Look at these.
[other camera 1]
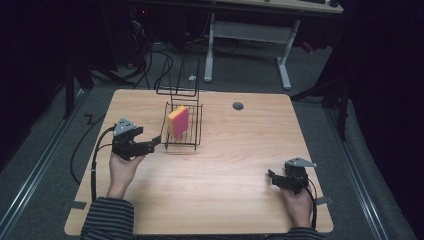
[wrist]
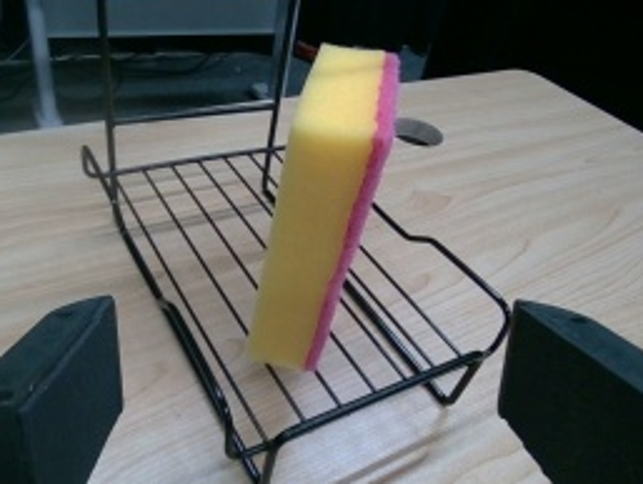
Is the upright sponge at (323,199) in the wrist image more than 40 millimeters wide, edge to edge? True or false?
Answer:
false
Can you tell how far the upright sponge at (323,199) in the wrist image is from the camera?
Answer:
169 millimeters
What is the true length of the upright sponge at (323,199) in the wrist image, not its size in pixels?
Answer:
124 millimeters
